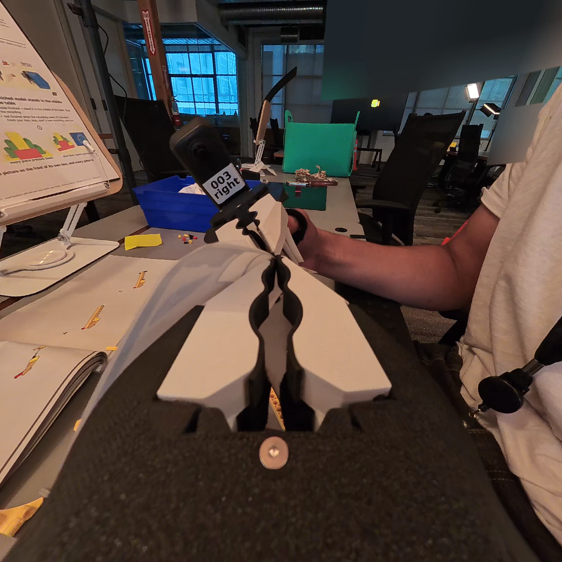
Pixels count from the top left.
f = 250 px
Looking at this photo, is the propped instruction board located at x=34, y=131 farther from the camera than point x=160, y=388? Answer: yes
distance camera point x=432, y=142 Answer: 3.6 feet
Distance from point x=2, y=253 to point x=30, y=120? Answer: 7.4 feet
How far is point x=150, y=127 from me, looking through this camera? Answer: 4.5 feet
